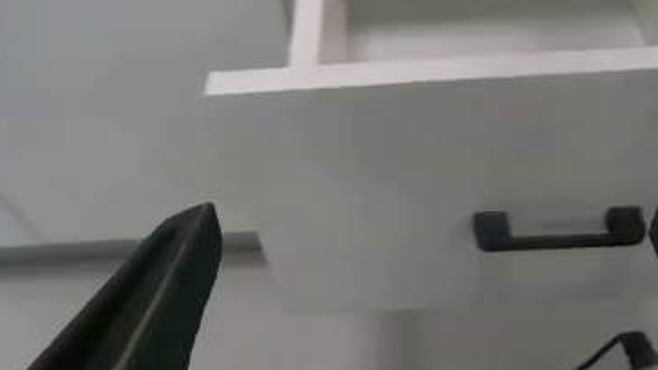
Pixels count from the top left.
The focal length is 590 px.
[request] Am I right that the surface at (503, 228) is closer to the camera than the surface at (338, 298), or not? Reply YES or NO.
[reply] YES
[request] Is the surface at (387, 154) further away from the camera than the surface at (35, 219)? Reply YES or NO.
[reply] NO
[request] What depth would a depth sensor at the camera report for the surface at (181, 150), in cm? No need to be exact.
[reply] 68 cm
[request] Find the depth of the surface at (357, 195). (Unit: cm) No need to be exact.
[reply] 34 cm
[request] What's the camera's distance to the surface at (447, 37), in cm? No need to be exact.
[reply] 57 cm
